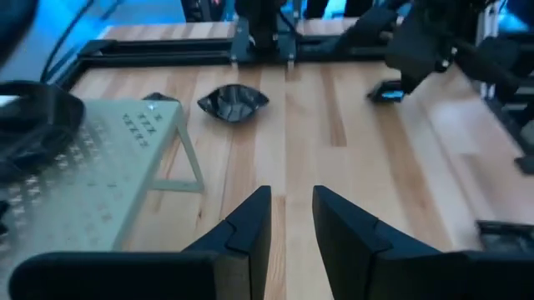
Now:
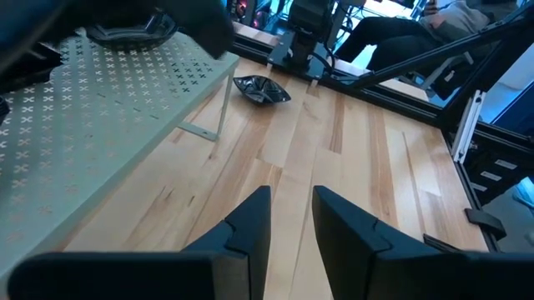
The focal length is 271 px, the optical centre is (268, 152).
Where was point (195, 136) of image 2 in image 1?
[177, 193]
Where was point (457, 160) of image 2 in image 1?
[486, 95]
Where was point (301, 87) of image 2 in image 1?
[278, 75]
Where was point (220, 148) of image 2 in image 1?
[209, 198]
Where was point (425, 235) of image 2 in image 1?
[479, 221]
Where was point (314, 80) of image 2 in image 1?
[290, 62]
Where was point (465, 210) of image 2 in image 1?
[516, 160]
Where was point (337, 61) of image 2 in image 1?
[308, 23]
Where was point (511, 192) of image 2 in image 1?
out of view
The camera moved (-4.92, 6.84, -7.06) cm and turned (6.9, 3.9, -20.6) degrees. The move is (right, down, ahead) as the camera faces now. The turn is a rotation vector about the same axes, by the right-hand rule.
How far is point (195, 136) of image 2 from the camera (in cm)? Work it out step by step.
Same point in image 1: (177, 193)
Lens distortion: small
With the camera's turn undone = (177, 193) rotated by (-6.9, -3.9, 20.6) degrees = (139, 188)
Shift in x = 139 - 195 = -56 px
Pixels from centre = 139 - 268 = -129 px
Depth = (focal length * move right - pixels from centre * move ahead) / shift = (271 * (-4.92) - (-129) * (-7.06)) / (-56) = (-1333.32 - 910.74) / (-56) = -2244.06 / (-56) = 40.1 cm
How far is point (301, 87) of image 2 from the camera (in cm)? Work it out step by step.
Same point in image 1: (278, 75)
Lens distortion: small
With the camera's turn undone = (278, 75) rotated by (-6.9, -3.9, 20.6) degrees = (280, 114)
Shift in y = 114 - 87 = 27 px
Pixels from centre = 114 - 152 = -38 px
Depth = (focal length * move down - pixels from centre * move ahead) / shift = (271 * 6.84 - (-38) * (-7.06)) / 27 = (1853.64 - 268.28) / 27 = 1585.36 / 27 = 58.7 cm
